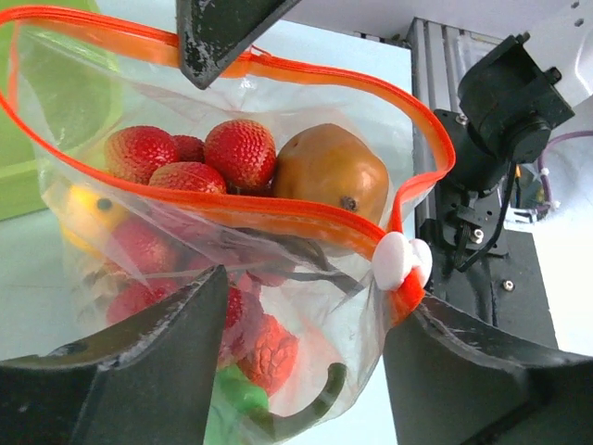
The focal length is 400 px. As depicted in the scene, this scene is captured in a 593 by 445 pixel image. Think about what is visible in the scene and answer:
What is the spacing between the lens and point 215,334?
0.127 meters

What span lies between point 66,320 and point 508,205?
42.2 cm

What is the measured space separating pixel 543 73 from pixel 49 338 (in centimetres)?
43.6

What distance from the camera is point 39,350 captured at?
293mm

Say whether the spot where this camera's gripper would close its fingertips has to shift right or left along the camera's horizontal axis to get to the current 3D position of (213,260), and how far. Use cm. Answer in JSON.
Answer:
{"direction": "left", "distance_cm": 3.0}

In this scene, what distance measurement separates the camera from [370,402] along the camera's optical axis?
310 mm

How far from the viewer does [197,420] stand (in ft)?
0.352

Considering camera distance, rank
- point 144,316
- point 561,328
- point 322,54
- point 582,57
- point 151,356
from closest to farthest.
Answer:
1. point 151,356
2. point 144,316
3. point 582,57
4. point 561,328
5. point 322,54

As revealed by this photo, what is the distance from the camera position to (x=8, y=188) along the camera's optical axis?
0.977ft

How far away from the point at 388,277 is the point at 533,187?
0.436 meters

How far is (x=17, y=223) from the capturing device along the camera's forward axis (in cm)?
34.3

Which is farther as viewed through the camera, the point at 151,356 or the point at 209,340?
the point at 209,340

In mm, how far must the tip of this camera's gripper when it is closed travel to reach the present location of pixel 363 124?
361

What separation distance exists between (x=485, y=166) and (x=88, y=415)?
408 mm

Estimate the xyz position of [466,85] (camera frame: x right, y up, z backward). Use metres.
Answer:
(0.157, 0.126, -0.364)

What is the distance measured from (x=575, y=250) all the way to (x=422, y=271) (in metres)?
0.416

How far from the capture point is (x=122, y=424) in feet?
0.211

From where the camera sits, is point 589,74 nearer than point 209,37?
No

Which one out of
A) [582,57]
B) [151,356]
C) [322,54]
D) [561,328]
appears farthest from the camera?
[322,54]

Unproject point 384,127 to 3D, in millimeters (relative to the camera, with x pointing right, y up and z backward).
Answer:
(105, 114, -477)

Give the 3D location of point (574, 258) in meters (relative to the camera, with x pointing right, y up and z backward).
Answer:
(0.295, -0.038, -0.413)

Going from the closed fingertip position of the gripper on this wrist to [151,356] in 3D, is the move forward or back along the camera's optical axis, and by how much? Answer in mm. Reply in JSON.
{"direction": "back", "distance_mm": 75}

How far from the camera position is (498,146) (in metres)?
0.355

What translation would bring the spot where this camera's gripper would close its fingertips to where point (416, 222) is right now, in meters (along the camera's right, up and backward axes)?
(0.125, 0.019, -0.266)

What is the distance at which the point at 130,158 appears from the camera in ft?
0.541

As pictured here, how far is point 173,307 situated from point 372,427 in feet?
0.846

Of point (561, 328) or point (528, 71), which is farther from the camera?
point (561, 328)
